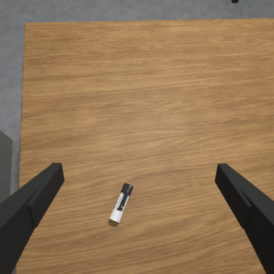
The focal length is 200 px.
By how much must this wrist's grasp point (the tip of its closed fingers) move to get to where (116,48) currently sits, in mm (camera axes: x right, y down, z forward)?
(-52, -244, 364)

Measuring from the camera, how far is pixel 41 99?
421 mm

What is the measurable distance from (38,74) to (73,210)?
30.1 centimetres

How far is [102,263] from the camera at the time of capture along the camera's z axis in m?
0.323

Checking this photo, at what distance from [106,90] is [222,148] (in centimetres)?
28.3

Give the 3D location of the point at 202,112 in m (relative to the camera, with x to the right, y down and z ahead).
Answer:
(0.149, -0.056, 0.452)

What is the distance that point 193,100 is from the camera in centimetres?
46.1

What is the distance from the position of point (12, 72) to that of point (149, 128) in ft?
4.041

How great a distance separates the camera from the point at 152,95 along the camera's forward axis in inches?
17.90

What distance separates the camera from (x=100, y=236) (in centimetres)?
33.8

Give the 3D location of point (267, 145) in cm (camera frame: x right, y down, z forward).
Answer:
(28.8, 1.8, 43.8)

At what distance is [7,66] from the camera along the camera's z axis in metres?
1.278

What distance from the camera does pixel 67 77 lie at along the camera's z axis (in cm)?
44.9

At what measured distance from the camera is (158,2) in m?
1.667

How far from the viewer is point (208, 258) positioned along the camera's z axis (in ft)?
1.121

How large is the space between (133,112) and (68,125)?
137mm

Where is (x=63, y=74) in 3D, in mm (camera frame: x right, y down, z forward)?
(-164, -142, 451)

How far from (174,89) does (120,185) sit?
0.828ft

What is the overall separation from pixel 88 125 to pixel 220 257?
1.129 ft
